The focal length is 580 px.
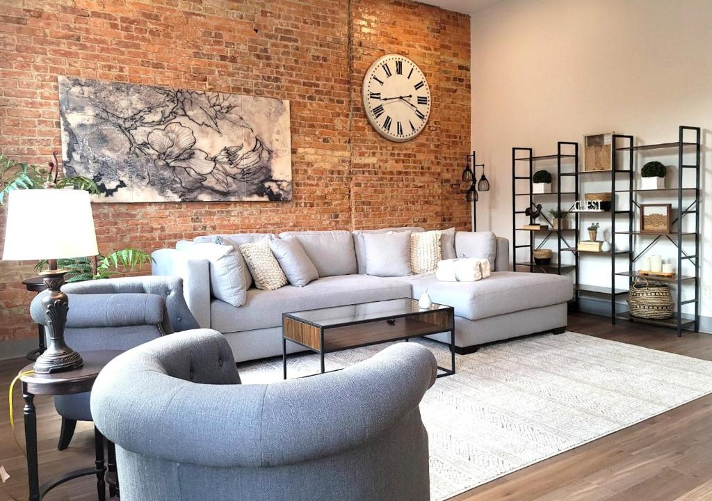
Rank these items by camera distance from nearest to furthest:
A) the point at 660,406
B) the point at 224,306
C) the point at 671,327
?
the point at 660,406 < the point at 224,306 < the point at 671,327

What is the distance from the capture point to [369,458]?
3.97ft

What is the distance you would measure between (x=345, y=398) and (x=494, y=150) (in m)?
6.17

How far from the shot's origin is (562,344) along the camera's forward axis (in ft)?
15.0

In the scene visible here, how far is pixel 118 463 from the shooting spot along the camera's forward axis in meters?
1.30

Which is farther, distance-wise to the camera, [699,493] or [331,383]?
[699,493]

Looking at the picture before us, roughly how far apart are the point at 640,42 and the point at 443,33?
2.32 meters

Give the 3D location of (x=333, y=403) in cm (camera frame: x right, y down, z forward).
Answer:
(-4, 30, 111)

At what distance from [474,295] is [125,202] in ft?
9.78

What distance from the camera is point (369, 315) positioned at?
3.70 metres

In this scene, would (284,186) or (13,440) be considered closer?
(13,440)

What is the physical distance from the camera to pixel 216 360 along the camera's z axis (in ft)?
5.77

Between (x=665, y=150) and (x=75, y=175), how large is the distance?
5.03 meters

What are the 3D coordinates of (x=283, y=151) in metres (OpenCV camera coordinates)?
(-0.71, -0.97, 5.64)

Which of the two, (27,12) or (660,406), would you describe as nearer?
(660,406)

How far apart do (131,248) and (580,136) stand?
4449 millimetres

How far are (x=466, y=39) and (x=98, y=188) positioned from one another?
184 inches

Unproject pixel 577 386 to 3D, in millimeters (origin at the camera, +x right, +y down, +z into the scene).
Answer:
(1340, 822, 3486)

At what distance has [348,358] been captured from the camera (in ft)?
14.1

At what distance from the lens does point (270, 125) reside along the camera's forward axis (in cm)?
557

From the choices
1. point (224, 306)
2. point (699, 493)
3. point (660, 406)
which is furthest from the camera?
point (224, 306)

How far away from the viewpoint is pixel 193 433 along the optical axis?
3.47ft

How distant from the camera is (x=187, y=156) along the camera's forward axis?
5145 millimetres
